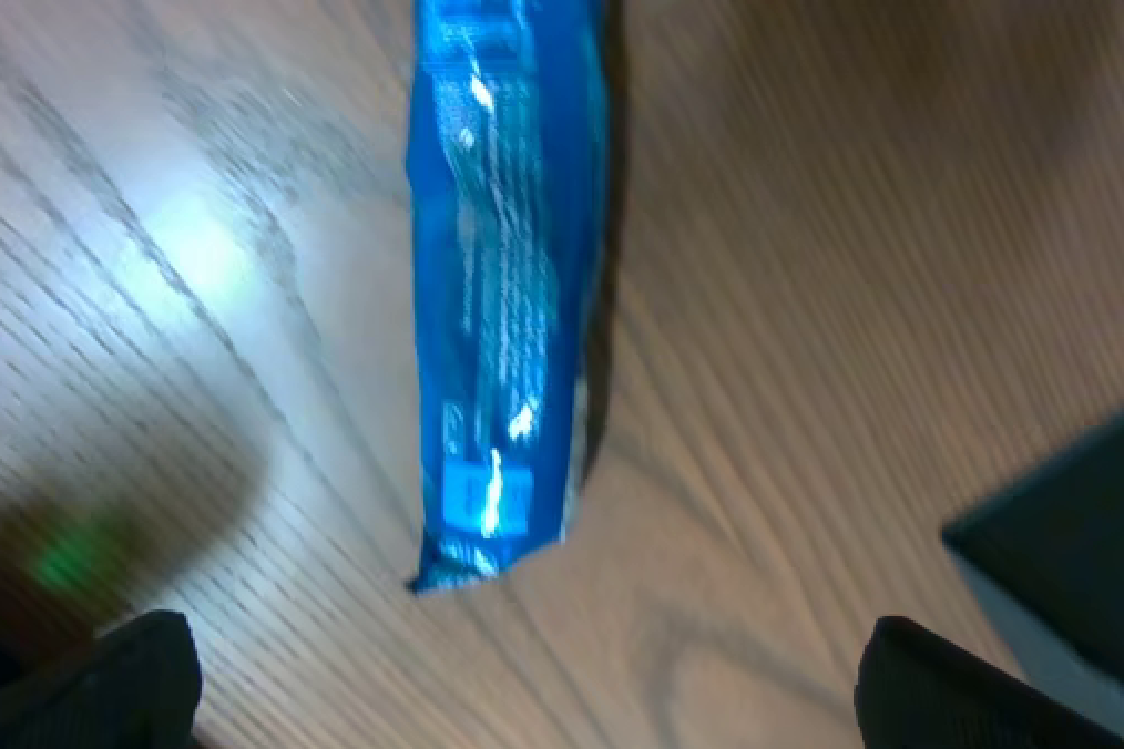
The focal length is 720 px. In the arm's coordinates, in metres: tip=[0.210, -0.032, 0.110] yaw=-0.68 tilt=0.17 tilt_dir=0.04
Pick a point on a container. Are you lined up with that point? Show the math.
Container: pixel (1116, 552)
Where the gripper would land: (474, 422)
Error right in the picture ≈ 0.198 m
Error up in the picture ≈ -0.053 m
Picture right, in the arm's axes = (cos(yaw), sin(yaw)) = (cos(-0.68), sin(-0.68)) = (0.778, -0.629)
Picture up, in the arm's axes = (-sin(yaw), cos(yaw)) = (0.629, 0.778)
Move = error right × picture right + error up × picture up = 0.198 × (0.778, -0.629) + (-0.053) × (0.629, 0.778) = (0.121, -0.166) m
Target = tip + move = (0.210, -0.032) + (0.121, -0.166) = (0.331, -0.198) m
Length of the move = √(0.121² + (-0.166)²) = 0.205 m
Lined up (within 0.02 m)? 0.205 ≥ 0.02, so no
